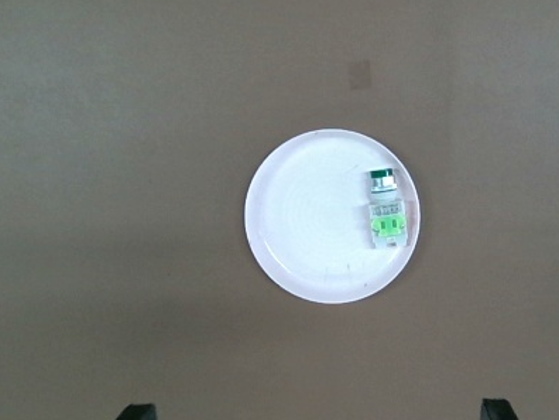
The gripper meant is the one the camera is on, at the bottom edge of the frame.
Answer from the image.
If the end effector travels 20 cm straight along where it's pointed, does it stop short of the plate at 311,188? yep
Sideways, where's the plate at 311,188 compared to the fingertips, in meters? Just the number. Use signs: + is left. +0.04
